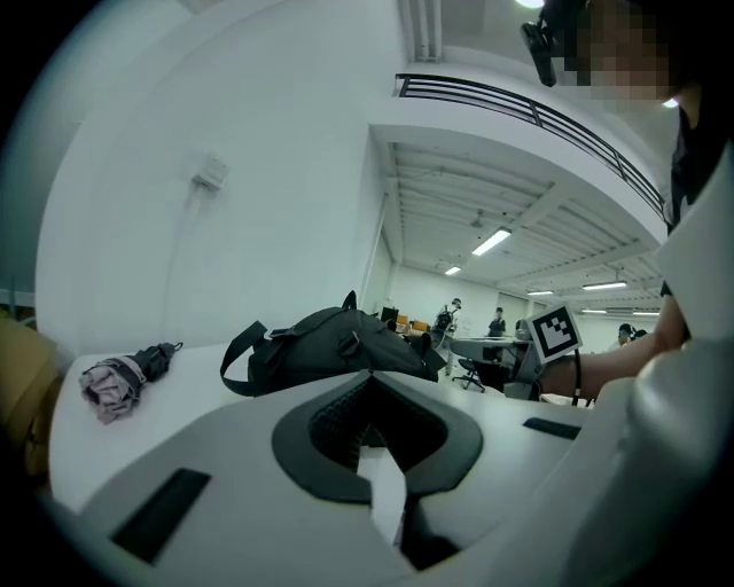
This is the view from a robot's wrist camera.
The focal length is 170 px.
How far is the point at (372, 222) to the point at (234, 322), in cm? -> 186.7 centimeters.
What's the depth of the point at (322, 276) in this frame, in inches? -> 47.1 inches.
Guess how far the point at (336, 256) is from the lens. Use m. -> 1.330 meters.
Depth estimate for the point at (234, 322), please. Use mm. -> 567 millimeters.
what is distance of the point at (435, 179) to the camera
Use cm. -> 196.8 centimeters.
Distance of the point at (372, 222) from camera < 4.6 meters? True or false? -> True.
